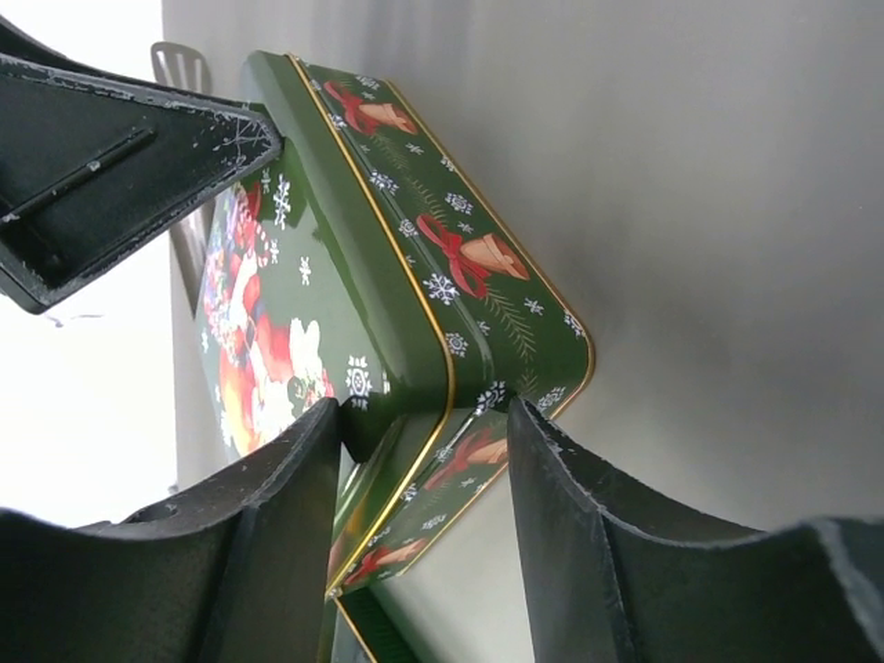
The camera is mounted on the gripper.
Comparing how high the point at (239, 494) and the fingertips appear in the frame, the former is lower.
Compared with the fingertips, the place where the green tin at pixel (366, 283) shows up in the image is higher.
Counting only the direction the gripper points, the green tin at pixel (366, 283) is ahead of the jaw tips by 2 centimeters.
